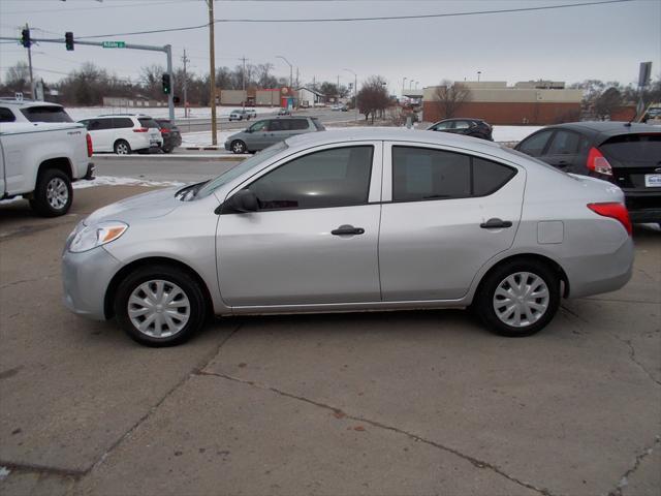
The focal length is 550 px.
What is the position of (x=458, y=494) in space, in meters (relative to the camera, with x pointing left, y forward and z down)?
(-0.60, 2.60, 1.16)

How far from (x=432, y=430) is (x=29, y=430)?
2.27 m

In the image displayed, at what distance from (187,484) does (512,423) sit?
1821mm

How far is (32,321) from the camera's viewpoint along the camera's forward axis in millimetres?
4734

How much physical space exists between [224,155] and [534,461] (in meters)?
21.5

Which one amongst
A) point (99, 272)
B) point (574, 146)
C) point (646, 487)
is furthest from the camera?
point (574, 146)

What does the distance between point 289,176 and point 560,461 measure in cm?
259

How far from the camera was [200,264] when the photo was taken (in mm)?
4023

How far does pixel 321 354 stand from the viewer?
405cm

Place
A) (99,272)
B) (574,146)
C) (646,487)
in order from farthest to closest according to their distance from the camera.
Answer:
(574,146)
(99,272)
(646,487)

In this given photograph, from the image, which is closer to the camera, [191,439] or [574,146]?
[191,439]

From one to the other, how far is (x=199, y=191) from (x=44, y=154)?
543 centimetres

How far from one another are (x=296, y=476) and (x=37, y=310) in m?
3.41

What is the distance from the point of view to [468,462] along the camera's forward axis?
2.84m

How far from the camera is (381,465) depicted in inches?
110

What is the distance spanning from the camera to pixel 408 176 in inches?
166

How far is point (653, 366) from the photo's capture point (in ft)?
12.9

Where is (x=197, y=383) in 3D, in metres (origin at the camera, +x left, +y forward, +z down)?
(0.87, 3.63, 0.89)

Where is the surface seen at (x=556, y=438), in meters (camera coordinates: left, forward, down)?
(-1.24, 3.04, 1.05)

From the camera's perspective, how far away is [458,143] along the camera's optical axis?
14.4 feet

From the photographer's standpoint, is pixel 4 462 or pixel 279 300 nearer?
pixel 4 462

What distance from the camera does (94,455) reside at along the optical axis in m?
2.90
